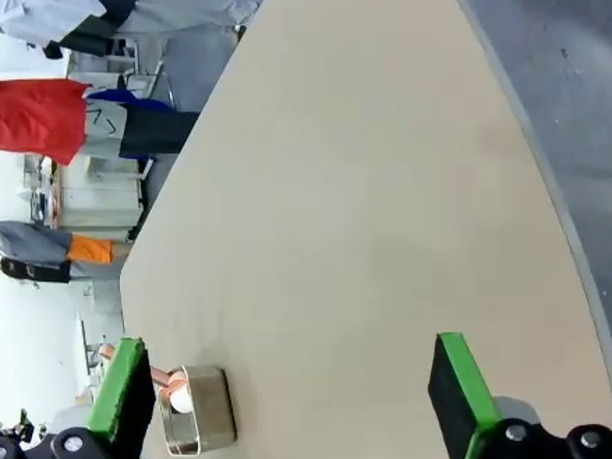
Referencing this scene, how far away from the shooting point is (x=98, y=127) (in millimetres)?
2177

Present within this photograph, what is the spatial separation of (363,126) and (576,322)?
0.24m

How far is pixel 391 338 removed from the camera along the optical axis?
1.240 ft

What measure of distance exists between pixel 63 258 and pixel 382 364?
3.94m

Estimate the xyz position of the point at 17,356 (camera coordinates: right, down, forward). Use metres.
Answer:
(-3.101, 1.381, 4.727)

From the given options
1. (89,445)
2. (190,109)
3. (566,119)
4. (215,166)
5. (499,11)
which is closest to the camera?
(89,445)

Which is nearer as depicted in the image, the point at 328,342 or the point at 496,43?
the point at 328,342

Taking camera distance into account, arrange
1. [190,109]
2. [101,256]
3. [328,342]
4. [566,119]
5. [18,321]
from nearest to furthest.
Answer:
1. [328,342]
2. [566,119]
3. [190,109]
4. [101,256]
5. [18,321]

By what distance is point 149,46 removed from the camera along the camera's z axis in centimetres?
376.5

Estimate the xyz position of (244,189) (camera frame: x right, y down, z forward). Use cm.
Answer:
(-7.4, -4.9, 60.5)

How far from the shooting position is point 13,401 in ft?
14.96

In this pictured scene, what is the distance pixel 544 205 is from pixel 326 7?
29.6 centimetres

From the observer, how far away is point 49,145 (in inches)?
83.02

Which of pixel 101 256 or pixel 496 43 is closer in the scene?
pixel 496 43

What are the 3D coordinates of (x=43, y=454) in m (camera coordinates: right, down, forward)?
(-0.055, 0.047, 0.089)

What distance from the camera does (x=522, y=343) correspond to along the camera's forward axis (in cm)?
27.6

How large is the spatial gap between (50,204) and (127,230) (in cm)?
88.9

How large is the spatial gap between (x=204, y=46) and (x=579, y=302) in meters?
3.03

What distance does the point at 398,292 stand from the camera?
372 millimetres

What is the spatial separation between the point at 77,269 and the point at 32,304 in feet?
2.62

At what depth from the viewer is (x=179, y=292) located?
2.734 ft

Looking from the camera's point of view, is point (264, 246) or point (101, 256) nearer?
point (264, 246)

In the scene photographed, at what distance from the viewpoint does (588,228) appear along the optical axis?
1.04m
